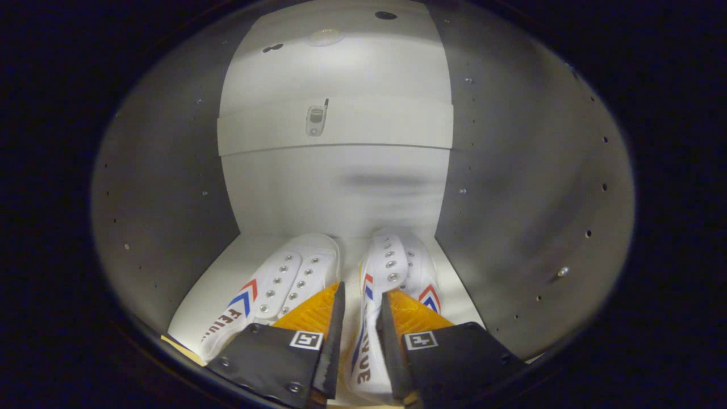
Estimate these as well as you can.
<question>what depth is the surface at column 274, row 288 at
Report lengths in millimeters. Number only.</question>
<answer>136</answer>
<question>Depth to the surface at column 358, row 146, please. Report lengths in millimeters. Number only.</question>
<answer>218</answer>
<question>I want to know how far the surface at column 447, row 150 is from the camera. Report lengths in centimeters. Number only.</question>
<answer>22.0</answer>
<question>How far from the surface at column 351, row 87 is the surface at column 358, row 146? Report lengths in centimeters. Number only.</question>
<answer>9.2</answer>
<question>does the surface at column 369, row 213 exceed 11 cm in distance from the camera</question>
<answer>yep</answer>
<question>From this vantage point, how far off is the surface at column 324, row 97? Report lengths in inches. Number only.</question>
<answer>7.3</answer>
